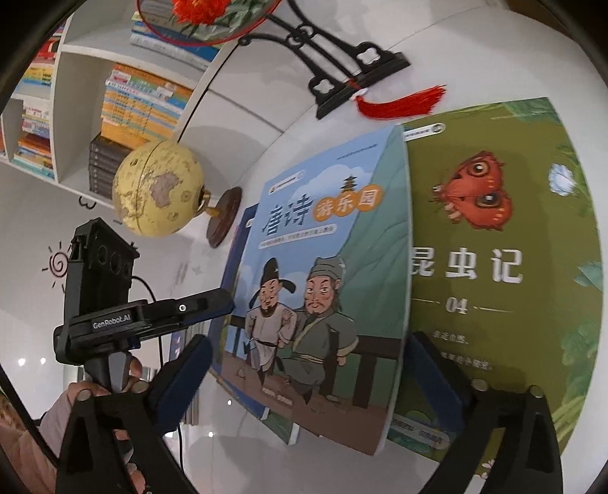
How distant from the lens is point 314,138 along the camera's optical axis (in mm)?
282

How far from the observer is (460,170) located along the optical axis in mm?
113

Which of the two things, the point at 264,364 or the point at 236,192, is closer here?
the point at 264,364

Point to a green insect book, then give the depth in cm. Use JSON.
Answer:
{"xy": [494, 266], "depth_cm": 8.7}

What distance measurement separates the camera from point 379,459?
3.90 inches

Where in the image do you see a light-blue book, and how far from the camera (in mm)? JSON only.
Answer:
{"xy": [312, 266], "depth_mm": 161}

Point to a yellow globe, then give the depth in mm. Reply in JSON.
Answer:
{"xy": [160, 190], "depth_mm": 307}

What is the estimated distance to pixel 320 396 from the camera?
0.12 metres

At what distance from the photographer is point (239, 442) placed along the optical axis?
0.20 metres

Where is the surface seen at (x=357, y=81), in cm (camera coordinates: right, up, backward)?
(6.5, 24.1, -22.4)

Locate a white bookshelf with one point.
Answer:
[76, 114]

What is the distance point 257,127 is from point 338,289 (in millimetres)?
386

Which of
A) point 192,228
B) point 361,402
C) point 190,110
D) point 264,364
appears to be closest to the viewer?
point 361,402

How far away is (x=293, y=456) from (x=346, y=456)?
0.187ft

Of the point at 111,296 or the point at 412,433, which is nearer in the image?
the point at 412,433

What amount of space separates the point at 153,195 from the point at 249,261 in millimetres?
235

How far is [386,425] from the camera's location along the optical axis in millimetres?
93

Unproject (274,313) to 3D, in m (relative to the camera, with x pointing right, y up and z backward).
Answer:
(-0.024, -0.033, -0.172)

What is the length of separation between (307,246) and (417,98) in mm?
172

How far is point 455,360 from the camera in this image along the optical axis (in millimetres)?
90

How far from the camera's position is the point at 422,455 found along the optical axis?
82mm

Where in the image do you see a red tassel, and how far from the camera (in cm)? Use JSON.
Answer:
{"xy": [403, 101], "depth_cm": 16.7}
